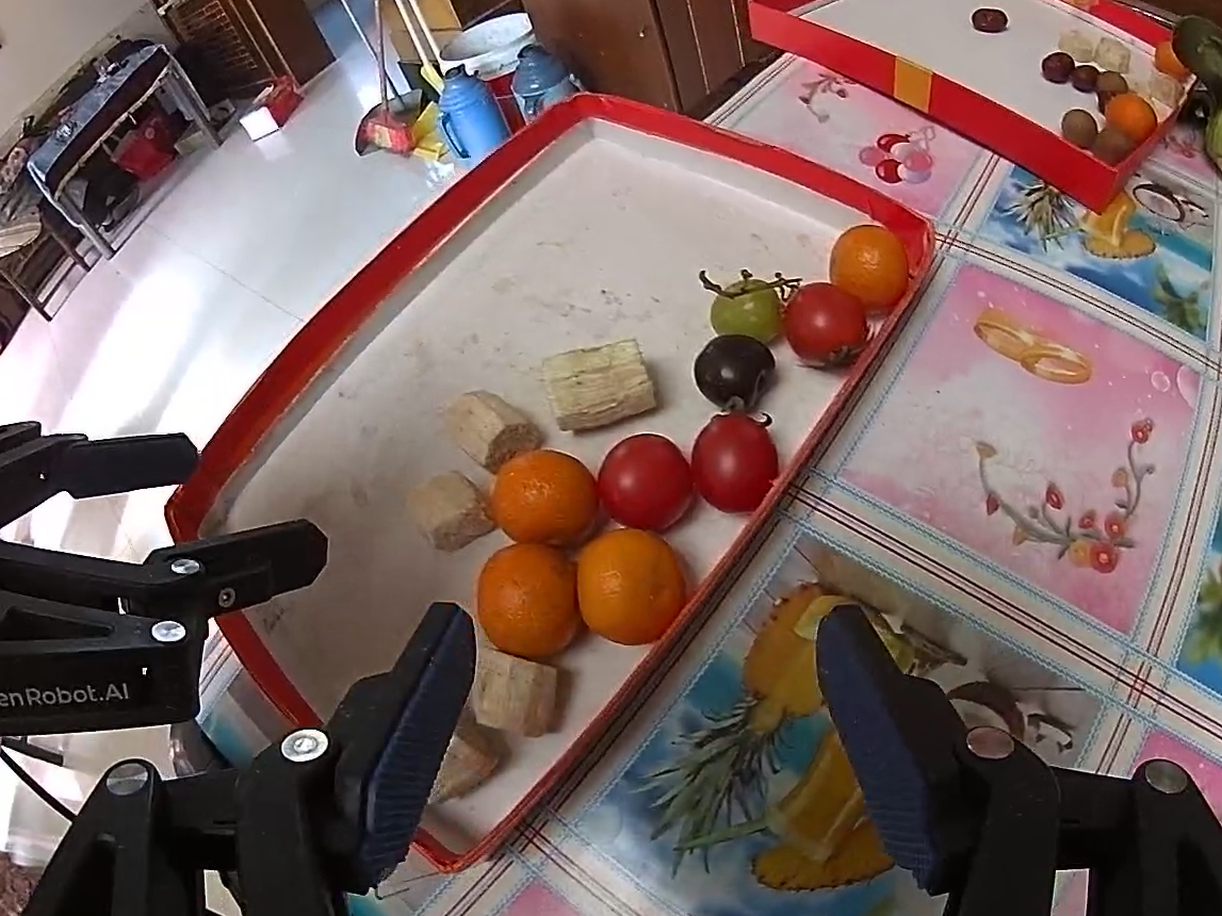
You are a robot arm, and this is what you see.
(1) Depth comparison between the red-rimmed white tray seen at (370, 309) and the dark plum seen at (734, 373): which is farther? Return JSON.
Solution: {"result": "red-rimmed white tray"}
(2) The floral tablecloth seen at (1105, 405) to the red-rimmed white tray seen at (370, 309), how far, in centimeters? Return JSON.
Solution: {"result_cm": 32}
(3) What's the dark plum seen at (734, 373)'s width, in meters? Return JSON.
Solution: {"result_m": 0.03}
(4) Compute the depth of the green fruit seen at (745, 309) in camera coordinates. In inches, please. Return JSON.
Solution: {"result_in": 9}
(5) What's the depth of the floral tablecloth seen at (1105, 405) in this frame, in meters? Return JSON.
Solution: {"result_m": 0.21}
